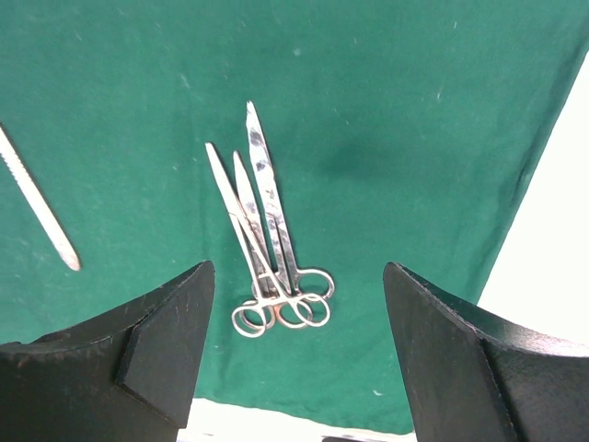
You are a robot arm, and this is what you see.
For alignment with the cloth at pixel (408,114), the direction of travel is right.
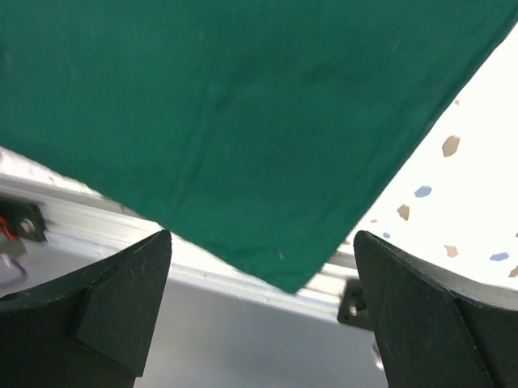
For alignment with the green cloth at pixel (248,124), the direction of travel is left.
